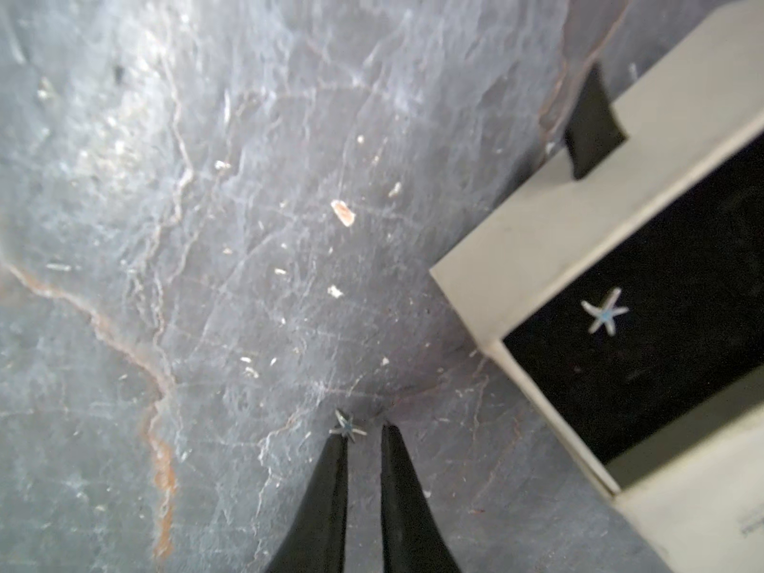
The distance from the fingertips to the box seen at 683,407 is 8.6 cm.
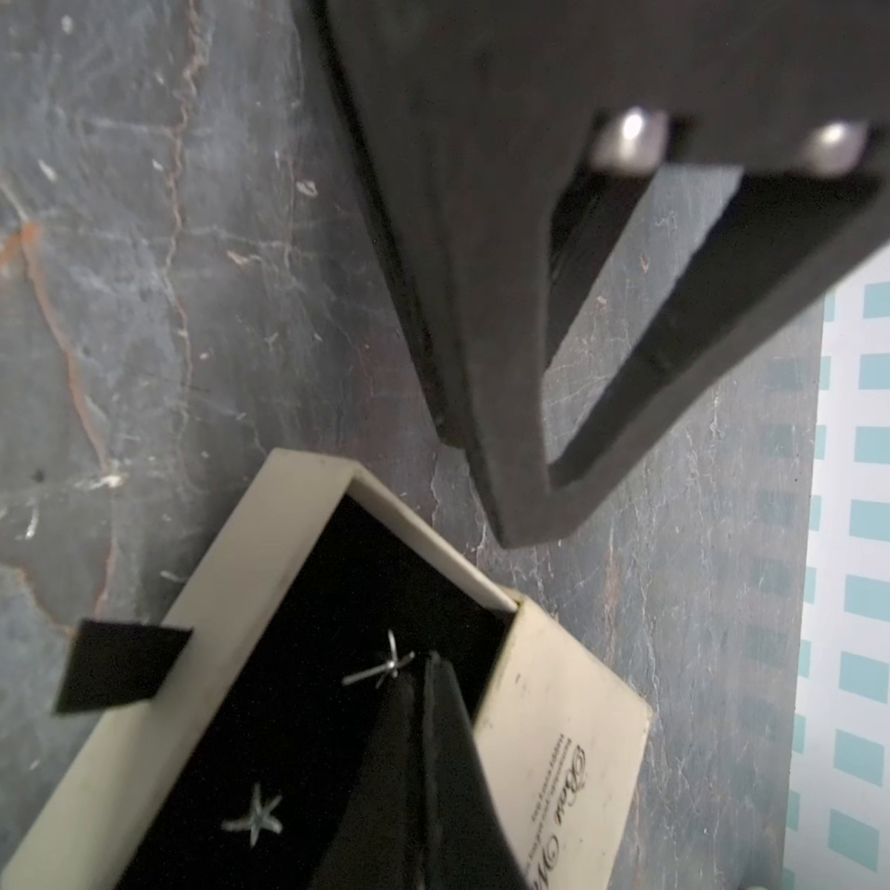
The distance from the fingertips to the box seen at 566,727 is 5.0 cm.
